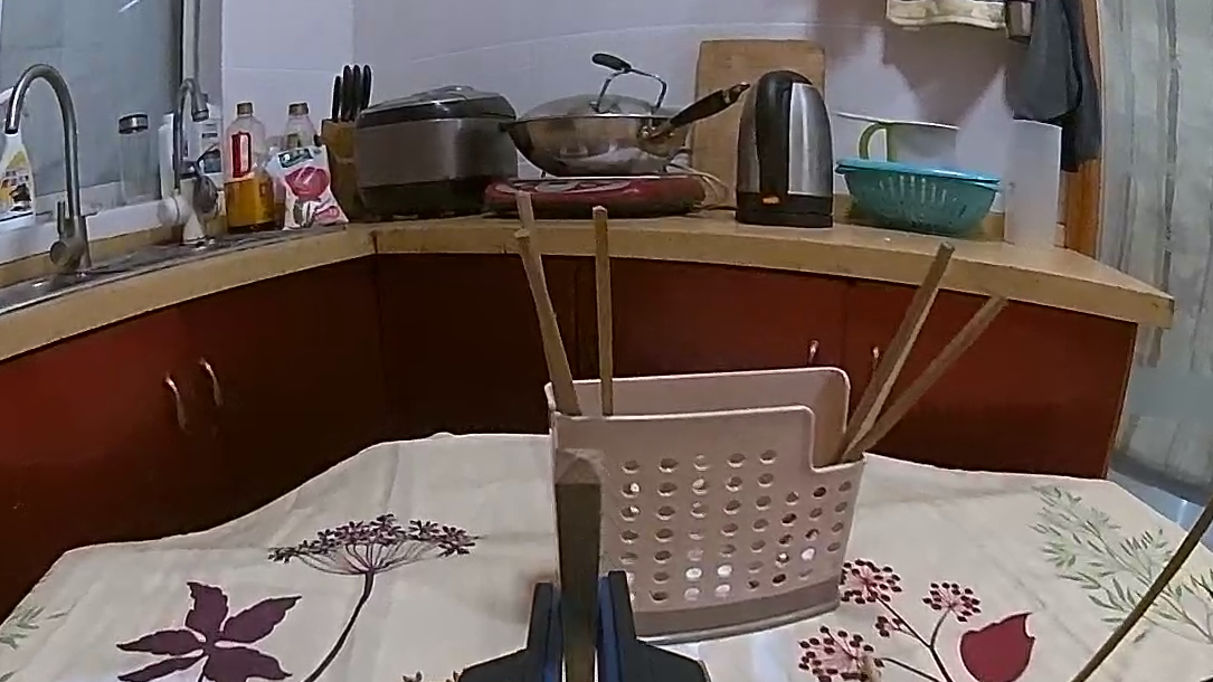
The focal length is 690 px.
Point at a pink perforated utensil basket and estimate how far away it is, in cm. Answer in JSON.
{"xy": [725, 524], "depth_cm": 37.7}
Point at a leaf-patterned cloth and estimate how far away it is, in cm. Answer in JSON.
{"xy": [973, 569], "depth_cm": 44.9}
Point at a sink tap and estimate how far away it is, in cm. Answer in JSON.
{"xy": [72, 231], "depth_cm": 91.7}
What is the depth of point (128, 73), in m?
1.170
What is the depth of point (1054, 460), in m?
0.714
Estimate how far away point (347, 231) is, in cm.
102.4
